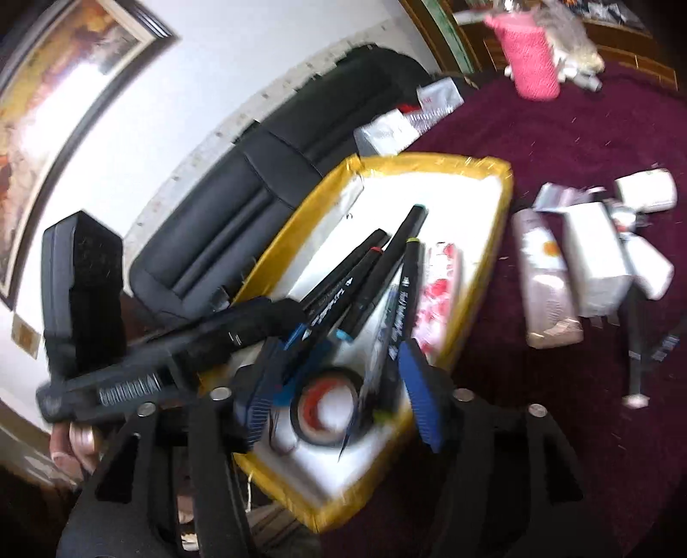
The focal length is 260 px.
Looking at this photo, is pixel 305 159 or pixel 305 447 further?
pixel 305 159

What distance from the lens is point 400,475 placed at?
0.124 metres

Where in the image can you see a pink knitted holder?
(532, 60)

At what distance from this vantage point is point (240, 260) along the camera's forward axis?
101.8 cm

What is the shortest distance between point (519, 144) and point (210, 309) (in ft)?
3.727

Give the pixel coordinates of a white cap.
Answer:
(648,193)

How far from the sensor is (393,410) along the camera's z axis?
14.1cm

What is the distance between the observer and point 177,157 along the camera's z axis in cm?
98.5

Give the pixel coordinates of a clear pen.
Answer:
[373,365]

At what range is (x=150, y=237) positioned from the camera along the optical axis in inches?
41.78

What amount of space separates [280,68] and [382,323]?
139.2cm

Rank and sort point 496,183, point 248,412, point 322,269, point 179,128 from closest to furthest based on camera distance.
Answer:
1. point 248,412
2. point 496,183
3. point 322,269
4. point 179,128

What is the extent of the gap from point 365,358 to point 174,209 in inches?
49.79

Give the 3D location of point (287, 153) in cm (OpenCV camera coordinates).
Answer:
(-21.9, -51.9, 98.3)

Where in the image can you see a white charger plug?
(597, 262)

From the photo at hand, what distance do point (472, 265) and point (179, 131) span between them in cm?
134.2

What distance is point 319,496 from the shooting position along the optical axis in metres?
0.128

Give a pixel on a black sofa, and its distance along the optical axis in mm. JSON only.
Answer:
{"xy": [274, 180], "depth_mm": 990}

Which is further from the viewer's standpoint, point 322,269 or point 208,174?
point 208,174

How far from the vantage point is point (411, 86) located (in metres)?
1.024

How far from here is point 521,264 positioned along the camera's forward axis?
153 millimetres

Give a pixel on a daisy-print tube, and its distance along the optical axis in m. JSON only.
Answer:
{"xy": [545, 283], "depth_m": 0.134}

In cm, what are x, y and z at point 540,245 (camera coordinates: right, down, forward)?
(13.8, -2.4, 14.3)
